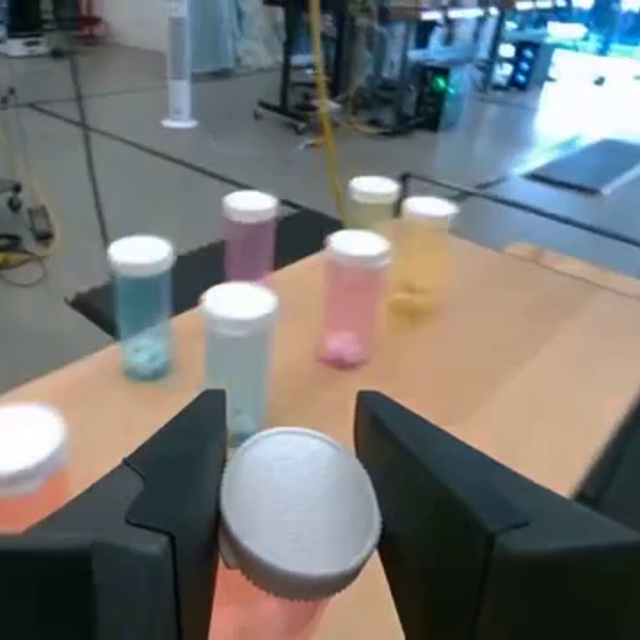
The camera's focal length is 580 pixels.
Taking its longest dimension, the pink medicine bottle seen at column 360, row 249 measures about 0.07 metres.
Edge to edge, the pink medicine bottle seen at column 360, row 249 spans 0.03 metres.
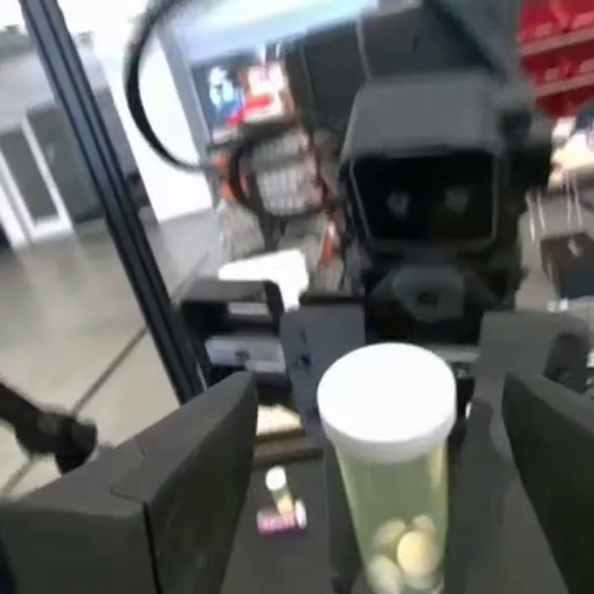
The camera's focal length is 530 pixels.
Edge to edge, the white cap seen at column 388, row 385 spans 0.03 metres.
